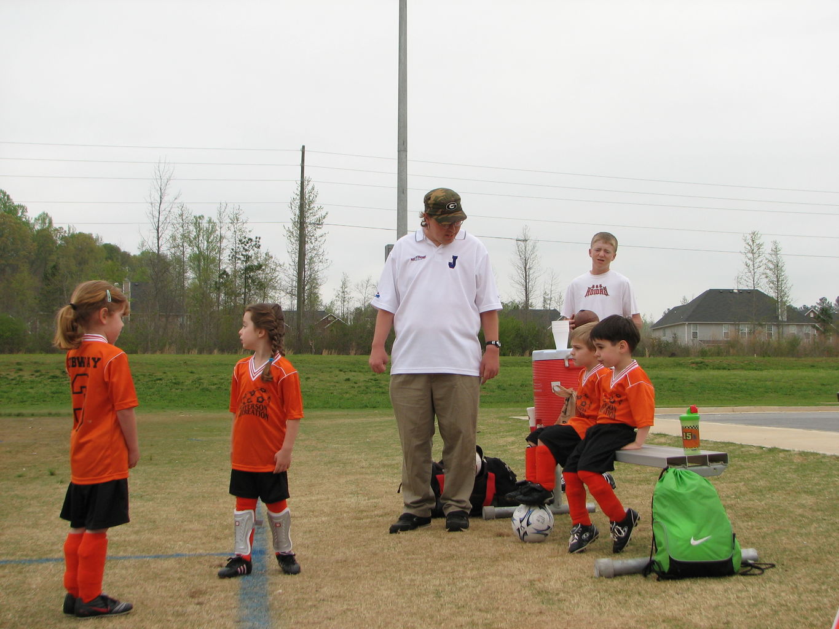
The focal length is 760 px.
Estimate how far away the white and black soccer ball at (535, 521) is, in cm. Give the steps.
Opposite edges: (511, 523), (553, 523)
Actual span ≈ 25.2 cm
Apparent span = 553 − 511 = 42 px
Depth = focal length × actual span / apparent span = 760 × 25.2 / 42 = 456.0 cm
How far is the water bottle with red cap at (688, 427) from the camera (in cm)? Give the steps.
Opposite edges: (691, 405), (692, 450)
Actual span ≈ 23.9 cm
Apparent span = √((692 − 691)² + (450 − 405)²) = 45 px
Depth = focal length × actual span / apparent span = 760 × 23.9 / 45 = 403.6 cm
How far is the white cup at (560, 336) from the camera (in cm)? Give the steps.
Opposite edges: (559, 319), (562, 350)
Actual span ≈ 22.4 cm
Apparent span = √((562 − 559)² + (350 − 319)²) = 31 px
Depth = focal length × actual span / apparent span = 760 × 22.4 / 31 = 549.2 cm
